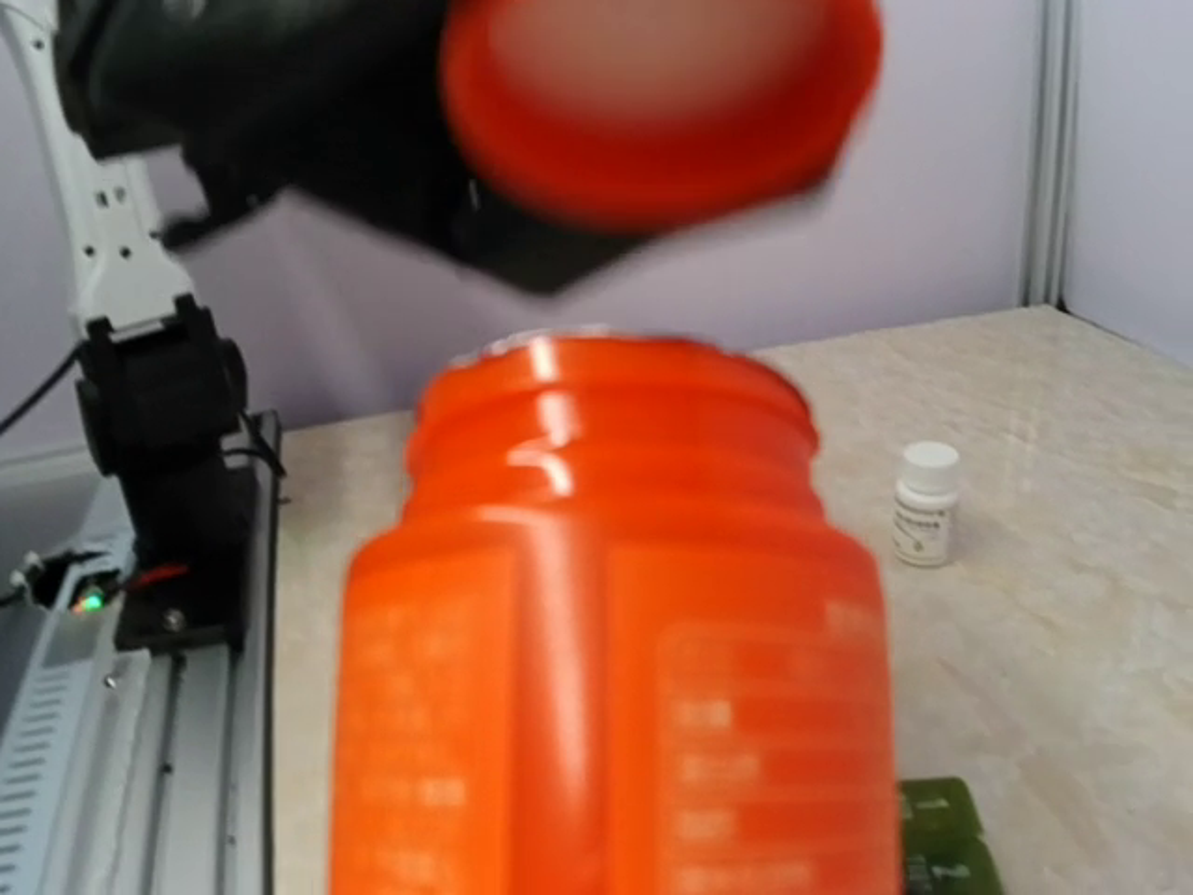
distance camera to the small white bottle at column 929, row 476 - 46 centimetres.
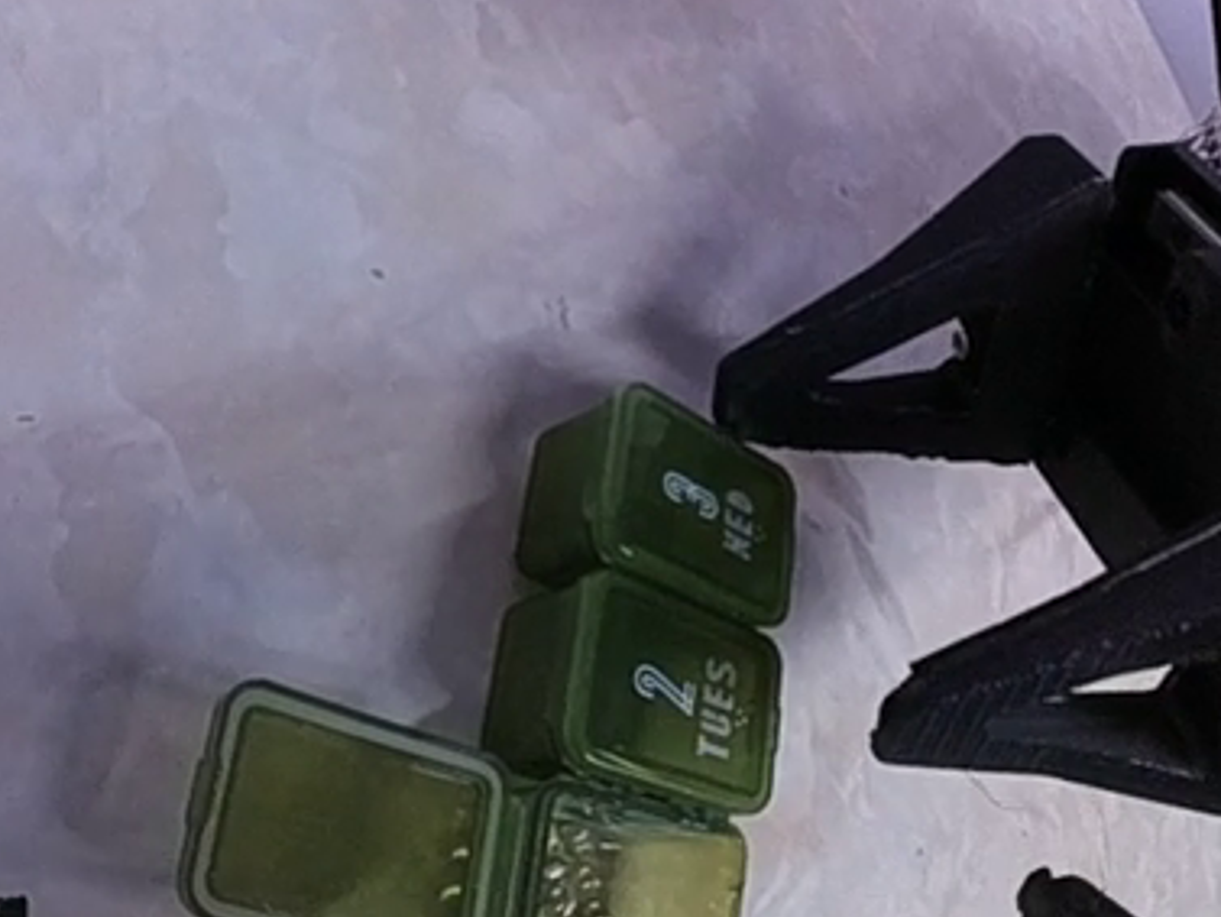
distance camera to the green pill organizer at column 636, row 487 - 16 centimetres.
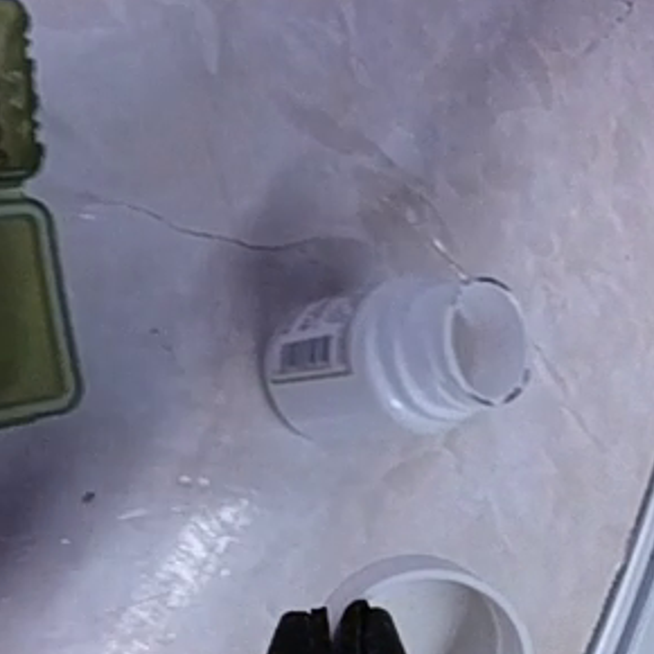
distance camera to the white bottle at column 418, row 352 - 15 centimetres.
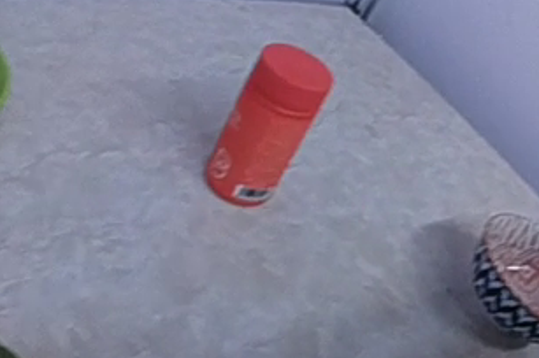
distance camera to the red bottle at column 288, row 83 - 36 centimetres.
